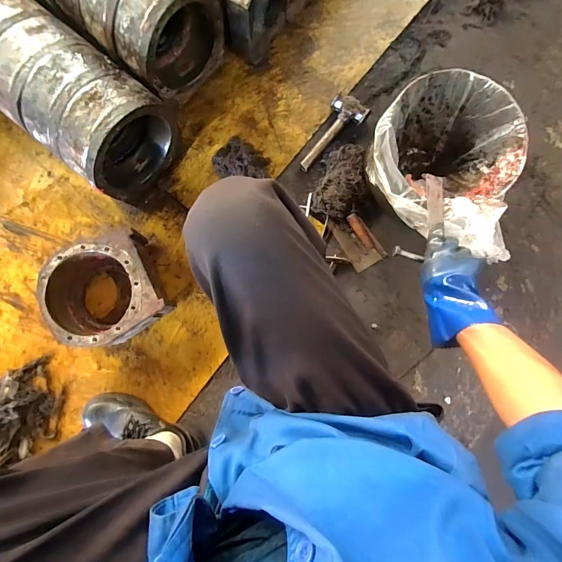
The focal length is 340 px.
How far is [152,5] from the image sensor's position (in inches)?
24.08

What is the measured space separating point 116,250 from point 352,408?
1.895ft

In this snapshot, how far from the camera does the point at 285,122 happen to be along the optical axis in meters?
0.84

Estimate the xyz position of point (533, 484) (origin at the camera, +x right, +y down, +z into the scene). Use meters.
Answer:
(0.241, 0.194, 0.320)

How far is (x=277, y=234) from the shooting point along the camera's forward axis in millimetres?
329

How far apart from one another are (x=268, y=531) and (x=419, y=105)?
80.6cm

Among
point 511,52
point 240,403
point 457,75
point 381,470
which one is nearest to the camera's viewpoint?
point 381,470

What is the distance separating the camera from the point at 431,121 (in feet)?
2.51

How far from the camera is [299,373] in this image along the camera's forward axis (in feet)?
1.23

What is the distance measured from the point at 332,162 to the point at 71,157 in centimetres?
55.4

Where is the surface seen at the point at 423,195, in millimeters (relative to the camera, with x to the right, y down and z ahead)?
(283, -170, 664)

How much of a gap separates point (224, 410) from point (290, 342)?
18.8cm

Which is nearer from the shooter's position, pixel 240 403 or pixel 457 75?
pixel 240 403

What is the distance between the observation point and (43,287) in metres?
0.68

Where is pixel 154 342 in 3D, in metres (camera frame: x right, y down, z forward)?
(-0.294, 0.144, 0.781)

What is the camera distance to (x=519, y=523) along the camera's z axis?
27.8 cm

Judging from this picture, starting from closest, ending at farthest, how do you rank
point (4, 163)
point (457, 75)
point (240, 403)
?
point (240, 403), point (457, 75), point (4, 163)

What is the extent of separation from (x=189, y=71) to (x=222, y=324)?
710mm

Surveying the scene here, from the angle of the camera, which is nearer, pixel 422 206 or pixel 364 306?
pixel 422 206

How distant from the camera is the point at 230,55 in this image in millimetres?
845

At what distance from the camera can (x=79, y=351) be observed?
765mm

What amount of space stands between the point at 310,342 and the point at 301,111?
0.69 m

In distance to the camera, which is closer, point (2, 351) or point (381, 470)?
point (381, 470)
